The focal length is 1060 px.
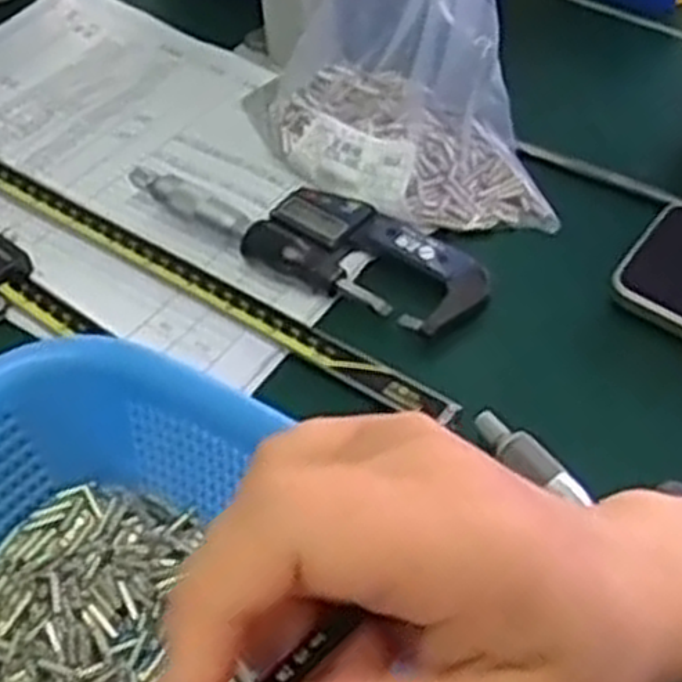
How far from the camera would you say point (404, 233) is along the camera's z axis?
0.509 metres

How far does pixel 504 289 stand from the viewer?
0.508 metres

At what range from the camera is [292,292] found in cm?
51.3

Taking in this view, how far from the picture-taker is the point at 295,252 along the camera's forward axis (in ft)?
1.650

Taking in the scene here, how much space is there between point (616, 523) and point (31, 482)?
0.255 metres

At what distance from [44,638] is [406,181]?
250mm

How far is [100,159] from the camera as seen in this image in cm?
57.4

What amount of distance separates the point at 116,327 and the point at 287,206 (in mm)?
96

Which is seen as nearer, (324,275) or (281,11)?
(324,275)

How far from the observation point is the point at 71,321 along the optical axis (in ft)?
1.650

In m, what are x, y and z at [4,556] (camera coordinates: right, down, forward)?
(-0.123, 0.078, 0.429)

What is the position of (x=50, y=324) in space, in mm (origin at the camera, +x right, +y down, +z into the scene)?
(-129, -9, 503)

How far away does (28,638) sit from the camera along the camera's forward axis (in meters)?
0.408

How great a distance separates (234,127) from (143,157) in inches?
2.02

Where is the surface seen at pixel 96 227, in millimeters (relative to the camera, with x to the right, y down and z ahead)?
(-119, -57, 538)

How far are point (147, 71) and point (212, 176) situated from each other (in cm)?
10.5

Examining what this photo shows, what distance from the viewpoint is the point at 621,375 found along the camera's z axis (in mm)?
489

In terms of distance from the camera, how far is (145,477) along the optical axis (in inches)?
17.40

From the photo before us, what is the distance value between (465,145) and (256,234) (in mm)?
125
